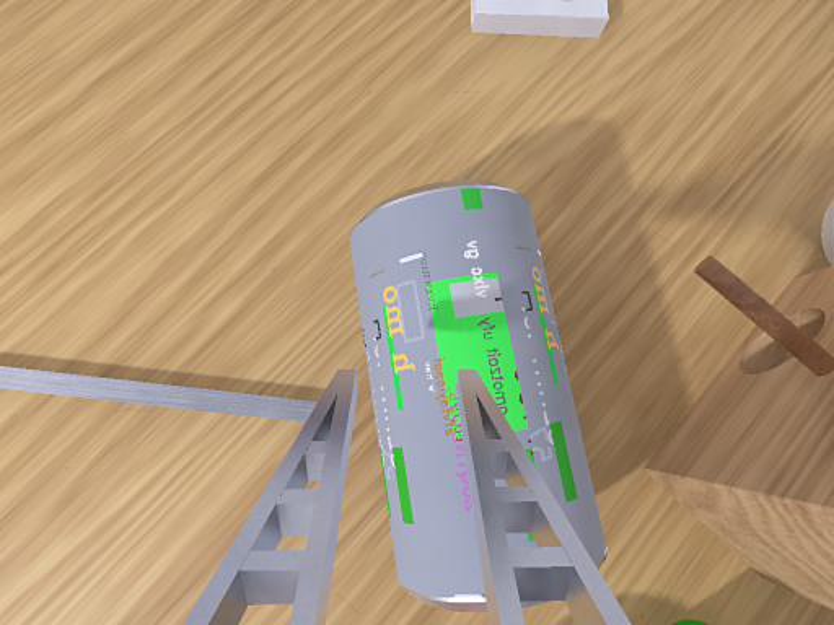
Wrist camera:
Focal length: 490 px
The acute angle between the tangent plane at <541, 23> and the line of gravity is 2 degrees.
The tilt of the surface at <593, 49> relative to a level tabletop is 0 degrees.
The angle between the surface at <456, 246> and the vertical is 89 degrees.
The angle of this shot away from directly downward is 12 degrees.
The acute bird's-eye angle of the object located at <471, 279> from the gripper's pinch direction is 81 degrees.
